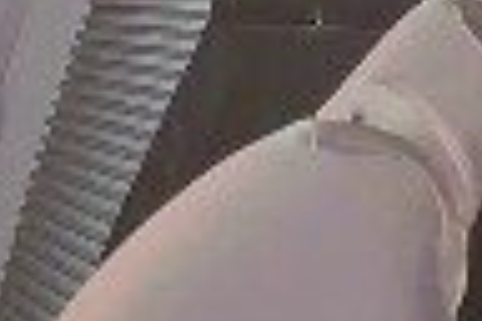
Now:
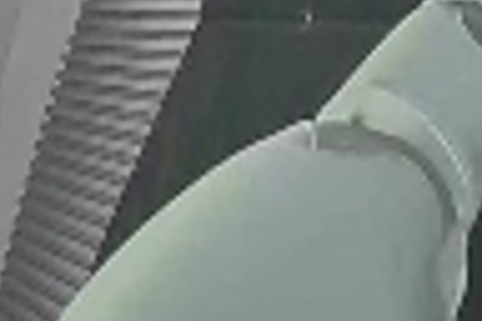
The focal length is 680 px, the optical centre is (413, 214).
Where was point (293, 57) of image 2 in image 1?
[301, 59]
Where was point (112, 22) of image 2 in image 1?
[121, 18]
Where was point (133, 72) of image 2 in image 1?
[140, 68]
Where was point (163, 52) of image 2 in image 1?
[172, 50]
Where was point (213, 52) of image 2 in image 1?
[222, 52]
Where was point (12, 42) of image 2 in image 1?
[20, 34]
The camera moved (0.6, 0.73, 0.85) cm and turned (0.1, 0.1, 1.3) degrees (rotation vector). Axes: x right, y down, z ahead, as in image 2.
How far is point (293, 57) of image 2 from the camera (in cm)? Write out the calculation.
In image 1: (301, 59)
Lens distortion: too large to triangulate
Estimated depth ≈ 99.0 cm
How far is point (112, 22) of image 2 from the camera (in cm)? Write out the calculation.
In image 1: (121, 18)
Lens distortion: too large to triangulate
Estimated depth ≈ 135.4 cm
